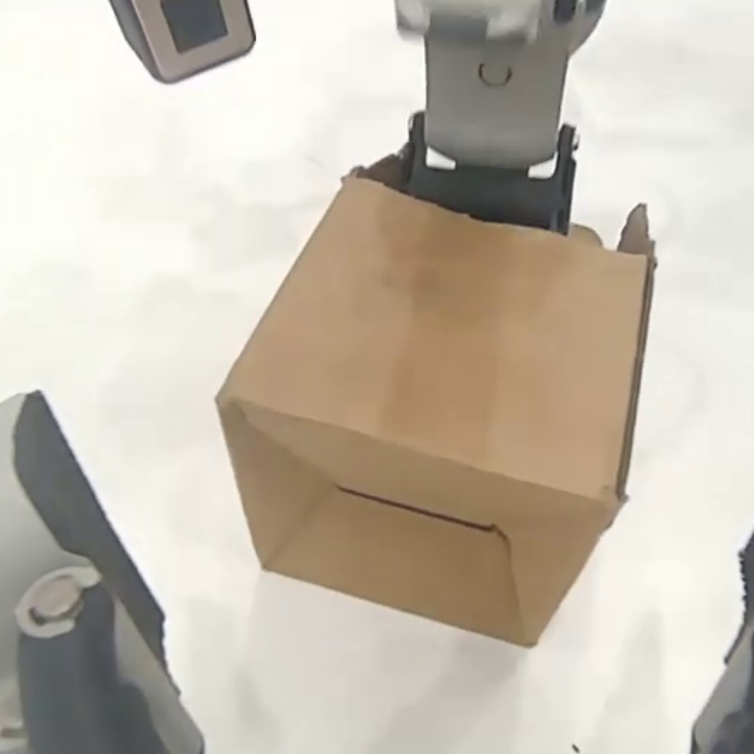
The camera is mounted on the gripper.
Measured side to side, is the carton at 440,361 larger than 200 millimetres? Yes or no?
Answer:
No
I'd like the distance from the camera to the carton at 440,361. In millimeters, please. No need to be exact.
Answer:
Approx. 144 millimetres
